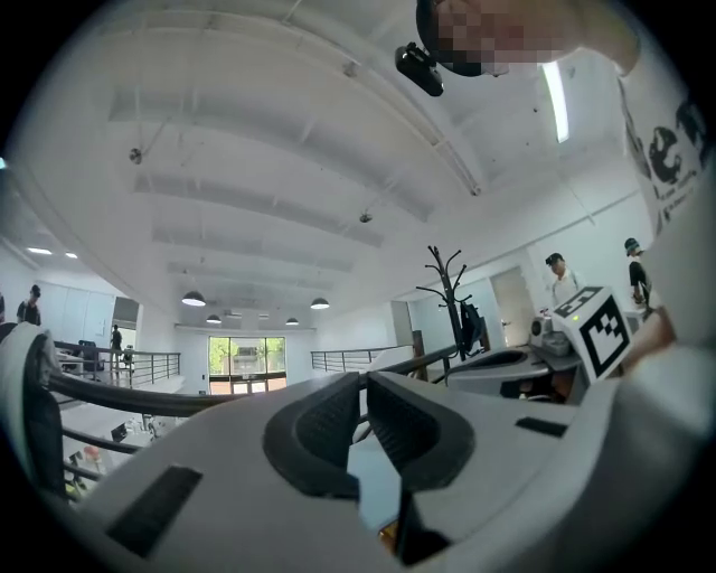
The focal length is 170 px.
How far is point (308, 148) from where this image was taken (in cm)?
186.6

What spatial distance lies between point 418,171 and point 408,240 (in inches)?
71.76

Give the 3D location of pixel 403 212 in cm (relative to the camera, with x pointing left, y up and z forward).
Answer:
(-83.4, 151.8, 316.7)

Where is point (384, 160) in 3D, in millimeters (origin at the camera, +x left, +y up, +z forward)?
(-342, 1946, 2205)

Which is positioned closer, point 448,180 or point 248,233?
point 448,180

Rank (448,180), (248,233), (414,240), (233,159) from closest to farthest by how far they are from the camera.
(233,159) → (448,180) → (248,233) → (414,240)

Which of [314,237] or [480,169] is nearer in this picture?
[480,169]

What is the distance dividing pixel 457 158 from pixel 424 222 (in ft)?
5.263

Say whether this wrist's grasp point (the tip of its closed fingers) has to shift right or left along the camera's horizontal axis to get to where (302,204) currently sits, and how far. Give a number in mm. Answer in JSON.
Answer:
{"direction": "left", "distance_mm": 1149}

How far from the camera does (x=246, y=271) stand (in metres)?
4.342

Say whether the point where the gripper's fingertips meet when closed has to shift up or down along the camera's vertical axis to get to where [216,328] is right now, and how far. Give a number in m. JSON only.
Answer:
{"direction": "down", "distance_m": 1.420}

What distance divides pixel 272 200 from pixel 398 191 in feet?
7.725

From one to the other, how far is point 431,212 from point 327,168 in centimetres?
250.1

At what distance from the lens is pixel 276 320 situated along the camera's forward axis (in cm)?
601.9

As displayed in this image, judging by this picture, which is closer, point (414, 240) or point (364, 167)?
point (364, 167)

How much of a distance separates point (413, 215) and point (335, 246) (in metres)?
2.073

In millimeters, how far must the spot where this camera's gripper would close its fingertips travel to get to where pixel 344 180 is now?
3033

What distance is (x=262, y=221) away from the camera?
9.866 feet

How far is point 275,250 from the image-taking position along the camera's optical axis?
394.6 cm

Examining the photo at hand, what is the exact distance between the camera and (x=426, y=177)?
2.522m

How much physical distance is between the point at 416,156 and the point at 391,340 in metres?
4.155

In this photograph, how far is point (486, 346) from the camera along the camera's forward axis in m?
2.099

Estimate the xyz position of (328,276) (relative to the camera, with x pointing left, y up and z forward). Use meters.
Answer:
(1.111, 0.332, 5.448)

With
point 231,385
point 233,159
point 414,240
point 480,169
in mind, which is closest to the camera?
point 233,159

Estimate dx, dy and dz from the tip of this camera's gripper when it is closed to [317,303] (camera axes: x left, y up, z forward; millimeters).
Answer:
(1200, -395, 4239)

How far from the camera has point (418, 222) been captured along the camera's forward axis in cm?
361.5

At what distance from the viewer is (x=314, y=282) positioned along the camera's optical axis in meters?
5.643
